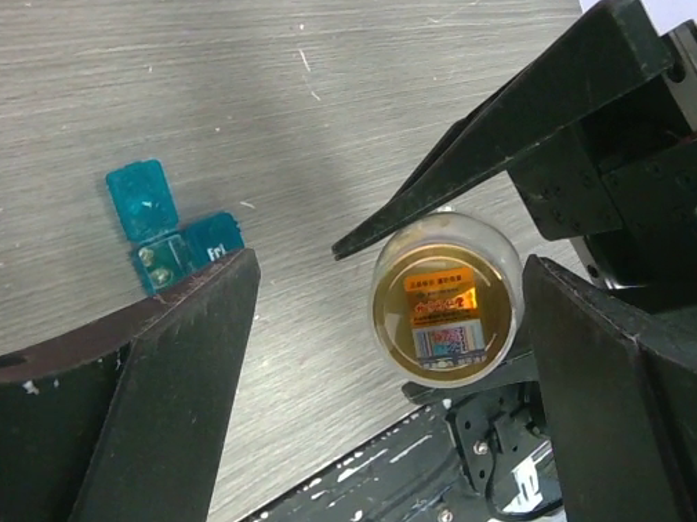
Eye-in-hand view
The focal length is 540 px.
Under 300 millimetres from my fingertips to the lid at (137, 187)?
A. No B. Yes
B. Yes
